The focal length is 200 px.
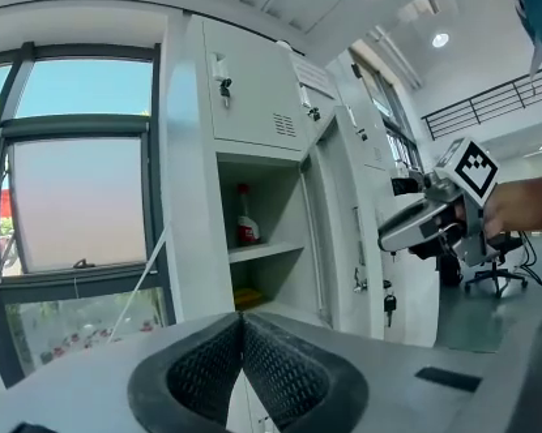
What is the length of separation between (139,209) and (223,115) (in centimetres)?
87.5

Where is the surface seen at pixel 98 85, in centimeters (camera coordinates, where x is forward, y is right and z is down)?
(84.0, -108.3, -87.4)

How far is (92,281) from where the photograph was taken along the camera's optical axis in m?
0.693

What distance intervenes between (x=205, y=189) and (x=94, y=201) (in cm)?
96.9

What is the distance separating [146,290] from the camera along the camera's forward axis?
917mm

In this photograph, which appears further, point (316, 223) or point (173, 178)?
point (173, 178)

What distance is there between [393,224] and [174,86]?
0.775 metres

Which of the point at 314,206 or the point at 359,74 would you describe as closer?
the point at 314,206

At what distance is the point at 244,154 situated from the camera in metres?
0.426

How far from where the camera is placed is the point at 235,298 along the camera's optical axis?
72.4 centimetres

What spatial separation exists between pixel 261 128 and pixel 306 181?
0.615 feet

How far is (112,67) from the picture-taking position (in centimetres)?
90.3

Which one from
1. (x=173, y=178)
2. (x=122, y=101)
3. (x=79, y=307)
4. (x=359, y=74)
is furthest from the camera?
(x=359, y=74)

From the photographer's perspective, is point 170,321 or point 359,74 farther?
point 359,74

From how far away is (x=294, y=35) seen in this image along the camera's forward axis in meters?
1.377

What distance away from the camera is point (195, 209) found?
417 millimetres

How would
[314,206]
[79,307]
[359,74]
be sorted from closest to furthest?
[314,206] → [79,307] → [359,74]

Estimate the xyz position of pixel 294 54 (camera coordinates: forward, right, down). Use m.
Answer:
(0.644, 0.111, -0.628)

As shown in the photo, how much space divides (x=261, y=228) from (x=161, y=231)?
0.540 m

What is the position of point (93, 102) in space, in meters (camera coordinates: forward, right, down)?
(0.816, -1.066, -0.724)

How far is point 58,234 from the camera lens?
699mm

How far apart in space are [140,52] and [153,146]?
2.857 ft

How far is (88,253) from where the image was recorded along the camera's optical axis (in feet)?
2.592
